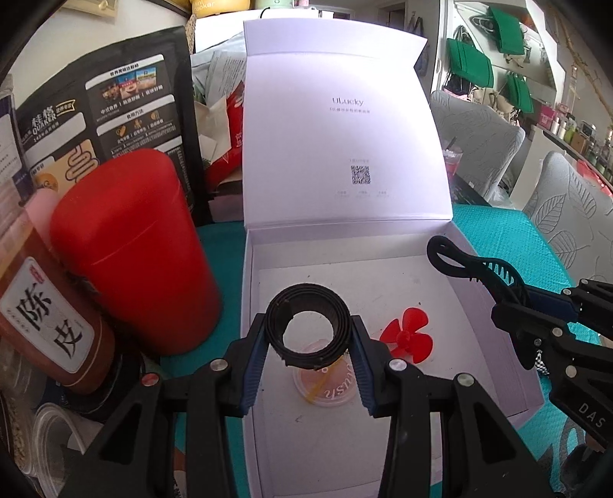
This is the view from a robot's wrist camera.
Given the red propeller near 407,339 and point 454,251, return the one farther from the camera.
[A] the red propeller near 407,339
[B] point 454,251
A
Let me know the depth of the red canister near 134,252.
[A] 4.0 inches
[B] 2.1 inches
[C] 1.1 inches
A
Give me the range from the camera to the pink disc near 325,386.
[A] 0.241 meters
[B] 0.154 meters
B
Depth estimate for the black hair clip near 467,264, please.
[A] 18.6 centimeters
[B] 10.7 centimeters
B
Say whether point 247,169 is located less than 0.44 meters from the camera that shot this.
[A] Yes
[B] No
A
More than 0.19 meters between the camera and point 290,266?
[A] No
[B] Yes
B
